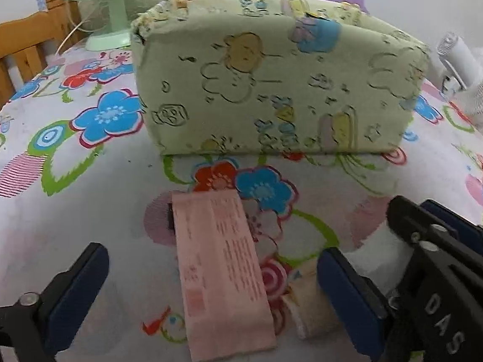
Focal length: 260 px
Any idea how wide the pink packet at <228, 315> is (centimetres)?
I'd estimate 3.8 cm.
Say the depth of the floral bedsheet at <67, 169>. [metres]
Depth: 0.184 m.
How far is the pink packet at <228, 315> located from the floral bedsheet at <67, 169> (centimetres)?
About 16.2 cm, straight-line.
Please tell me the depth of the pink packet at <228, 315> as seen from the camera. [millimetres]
Roughly 101 mm.
